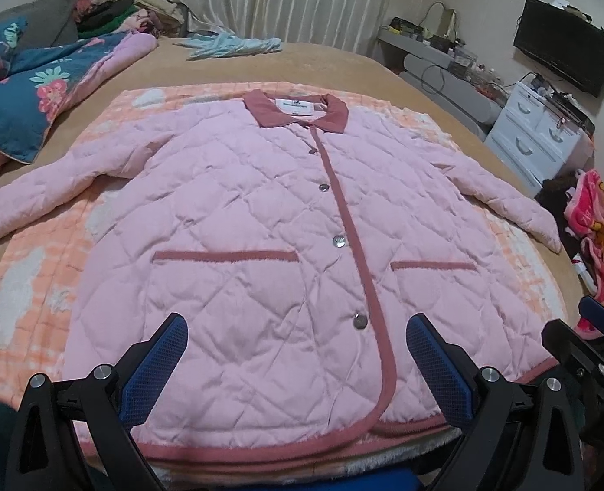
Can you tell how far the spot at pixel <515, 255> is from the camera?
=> 0.398 m, roughly.
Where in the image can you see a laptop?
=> This photo doesn't show any laptop.
